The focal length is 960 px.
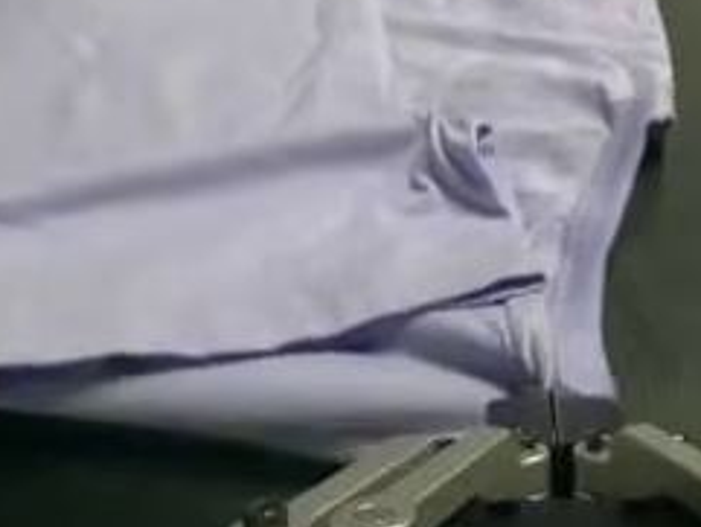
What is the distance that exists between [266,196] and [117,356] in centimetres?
6.9

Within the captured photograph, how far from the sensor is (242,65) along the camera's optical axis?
1.184 feet

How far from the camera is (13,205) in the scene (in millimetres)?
320

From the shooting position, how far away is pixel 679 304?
0.28 meters

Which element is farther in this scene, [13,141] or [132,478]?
[13,141]

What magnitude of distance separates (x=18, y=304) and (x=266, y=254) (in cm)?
7.0

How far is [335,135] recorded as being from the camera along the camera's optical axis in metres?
0.32

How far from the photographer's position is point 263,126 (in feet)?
1.09

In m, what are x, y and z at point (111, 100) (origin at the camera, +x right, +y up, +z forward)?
(-0.084, 0.059, 0.356)

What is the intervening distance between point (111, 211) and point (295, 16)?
11.3 cm

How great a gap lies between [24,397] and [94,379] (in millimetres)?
21

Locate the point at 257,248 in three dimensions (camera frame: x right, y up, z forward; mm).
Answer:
(-27, 5, 295)

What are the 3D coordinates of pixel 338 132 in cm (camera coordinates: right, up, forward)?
(-0.3, 4.3, 31.7)

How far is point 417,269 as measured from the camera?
273mm

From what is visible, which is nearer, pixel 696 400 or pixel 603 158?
pixel 696 400

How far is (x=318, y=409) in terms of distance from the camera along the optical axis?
27.4 cm

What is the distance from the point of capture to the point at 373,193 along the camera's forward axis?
30.3cm

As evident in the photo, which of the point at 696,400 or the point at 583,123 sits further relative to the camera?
the point at 583,123

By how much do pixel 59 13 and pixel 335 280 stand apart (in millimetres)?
200

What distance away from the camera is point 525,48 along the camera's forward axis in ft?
1.16

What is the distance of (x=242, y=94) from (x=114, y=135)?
4.5 centimetres
